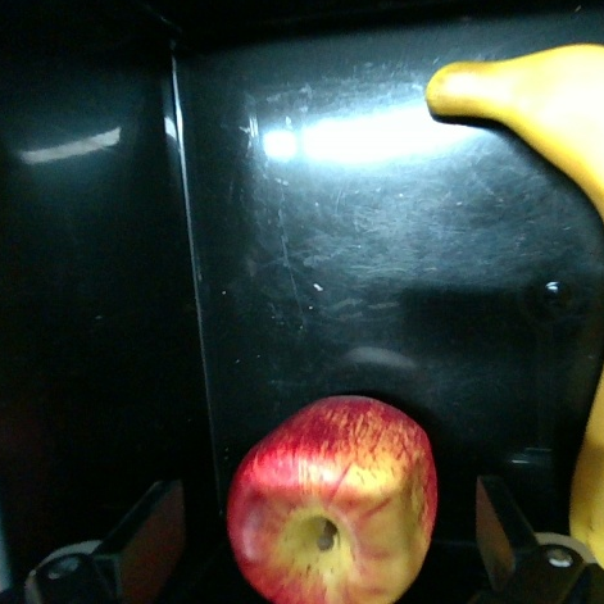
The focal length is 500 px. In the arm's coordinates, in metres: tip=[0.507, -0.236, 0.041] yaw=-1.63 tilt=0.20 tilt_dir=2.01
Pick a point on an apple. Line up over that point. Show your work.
Apple: at (332, 502)
Spot straight below the gripper: (333, 489)
Offset right in the picture ≈ 0.004 m
Offset up in the picture ≈ 0.005 m (measured parallel to the ground, though from here the point appears below the landing spot)
Picture right, in the arm's axes = (cos(yaw), sin(yaw)) = (cos(-1.63), sin(-1.63)) = (-0.059, -0.998)
Picture up, in the arm's axes = (-sin(yaw), cos(yaw)) = (0.998, -0.059)
Move = offset right × picture right + offset up × picture up = 0.004 × (-0.059, -0.998) + 0.005 × (0.998, -0.059) = (0.005, -0.004) m
Goal = tip + move = (0.507, -0.236) + (0.005, -0.004) = (0.512, -0.240) m
Distance to move = √(0.005² + (-0.004)²) = 0.006 m
Lined up before the move (within 0.02 m)? 0.006 < 0.02, so yes
